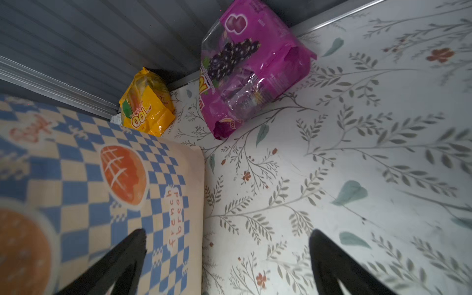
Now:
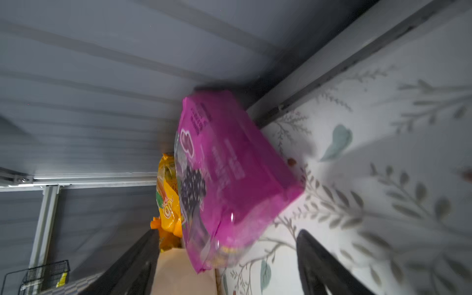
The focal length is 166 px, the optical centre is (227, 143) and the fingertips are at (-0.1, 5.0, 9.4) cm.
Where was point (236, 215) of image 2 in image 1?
[288, 54]
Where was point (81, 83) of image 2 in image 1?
out of view
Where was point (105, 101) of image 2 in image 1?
out of view
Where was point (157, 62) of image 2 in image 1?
out of view
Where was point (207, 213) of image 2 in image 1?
[259, 57]
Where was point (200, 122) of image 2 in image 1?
[261, 6]
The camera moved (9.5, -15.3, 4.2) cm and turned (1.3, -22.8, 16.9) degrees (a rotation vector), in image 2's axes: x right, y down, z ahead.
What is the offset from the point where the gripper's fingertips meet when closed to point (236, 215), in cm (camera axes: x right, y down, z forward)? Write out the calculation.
Same point in image 1: (288, 54)
Lens distortion: small
Without the rotation = (288, 54) rotated by (-1.3, 22.8, -16.9) degrees = (339, 11)
Parallax in y = 11 - 215 = -204 px
Pixels from centre = 11 - 143 = -132 px
Depth = (focal length * move down - pixels from centre * move ahead) / parallax = (166 * (-15.3) - (-132) * 4.2) / (-204) = (-2539.8 - (-554.4)) / (-204) = -1985.4 / (-204) = 9.7 cm
Right of the camera ~ 0.5 cm
Down from the camera ~ 4.0 cm
From the fingertips = (right, down, depth) - fingertips = (0.5, 4.0, 9.7) - (-0.1, 5.0, 9.4) = (0.6, -1.0, 0.3) cm
If I closed now, would that point be between the fingertips? maybe
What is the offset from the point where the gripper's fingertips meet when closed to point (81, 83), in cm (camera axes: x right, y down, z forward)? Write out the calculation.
Same point in image 1: out of view, so can't triangulate
Estimated depth ~ 16.3 cm
Right of the camera ~ -14.3 cm
Down from the camera ~ -5.6 cm
From the fingertips = (right, down, depth) - fingertips = (-14.3, -5.6, 16.3) - (-0.1, 5.0, 9.4) = (-14.2, -10.6, 6.9) cm
If I closed now, would that point be between the fingertips? no
